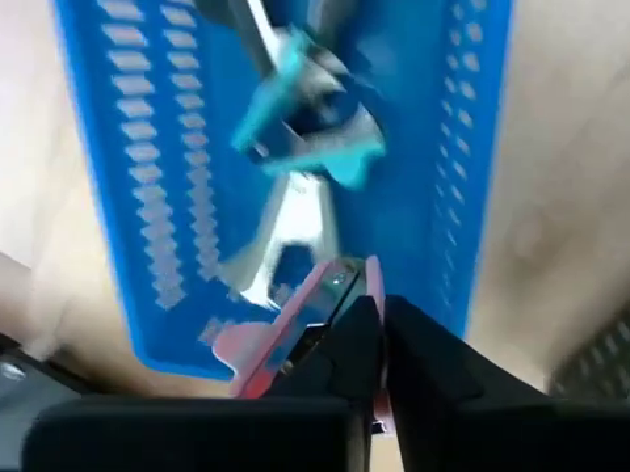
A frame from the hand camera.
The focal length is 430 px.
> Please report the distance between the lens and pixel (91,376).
About 256 mm
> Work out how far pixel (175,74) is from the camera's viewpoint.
About 158 mm
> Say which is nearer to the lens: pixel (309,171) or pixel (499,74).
Pixel (499,74)
